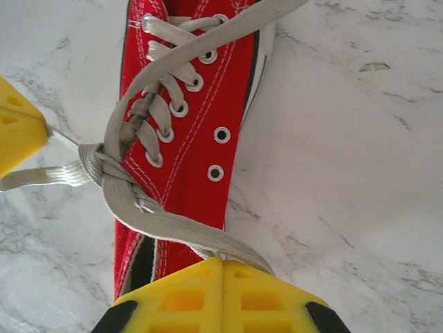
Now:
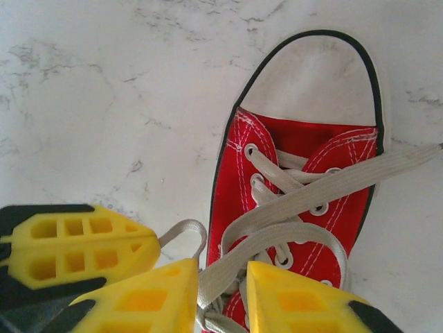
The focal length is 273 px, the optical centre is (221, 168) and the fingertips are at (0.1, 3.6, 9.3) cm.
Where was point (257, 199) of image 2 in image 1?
[153, 57]
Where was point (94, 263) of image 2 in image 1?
out of view
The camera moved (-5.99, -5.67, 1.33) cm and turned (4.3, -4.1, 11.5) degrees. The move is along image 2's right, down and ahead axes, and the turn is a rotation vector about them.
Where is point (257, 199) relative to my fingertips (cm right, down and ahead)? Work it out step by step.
Match in image 1: (153, 57)
Lens distortion: small
With the camera's turn undone = (153, 57) rotated by (-4.3, 4.1, -11.5) degrees = (157, 95)
Disparity in y = 95 - 199 = -104 px
Pixels from centre = 95 - 168 = -73 px
Depth = (focal length × move down - pixels from centre × move ahead) / disparity = (273 × (-5.67) - (-73) × 1.33) / (-104) = (-1547.91 - (-97.09)) / (-104) = -1450.82 / (-104) = 14.0 cm
Right of the camera = (x - centre x) × depth / focal length = (257 - 221) × 14.0 / 273 = 1.8 cm
Down from the camera = (y - centre y) × depth / focal length = (199 - 168) × 14.0 / 273 = 1.6 cm
From the fingertips = (right, down, depth) - fingertips = (1.8, 1.6, 14.0) - (0.1, 3.6, 9.3) = (1.7, -2.0, 4.7) cm
Between the fingers? no
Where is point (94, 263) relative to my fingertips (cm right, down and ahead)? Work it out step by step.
Match in image 1: out of view, so can't triangulate
Estimated depth ≈ 11.9 cm
Right of the camera = (x - centre x) × depth / focal length = (94 - 221) × 11.9 / 273 = -5.5 cm
Down from the camera = (y - centre y) × depth / focal length = (263 - 168) × 11.9 / 273 = 4.1 cm
From the fingertips = (right, down, depth) - fingertips = (-5.5, 4.1, 11.9) - (0.1, 3.6, 9.3) = (-5.6, 0.5, 2.6) cm
Between the fingers? no
